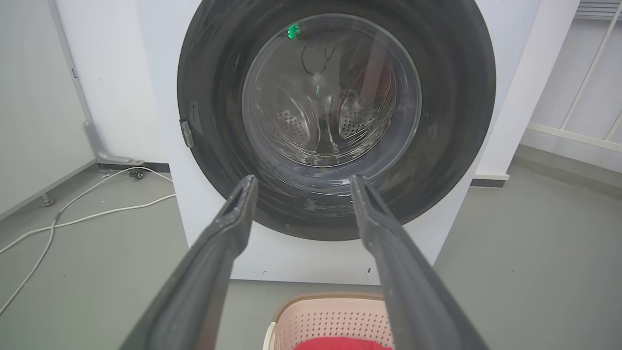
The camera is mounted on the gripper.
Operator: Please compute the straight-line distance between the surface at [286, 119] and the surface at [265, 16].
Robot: It comes to 185 mm.
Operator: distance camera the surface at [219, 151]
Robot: Around 432 mm.
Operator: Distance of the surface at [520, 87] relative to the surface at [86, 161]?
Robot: Roughly 1978 mm.
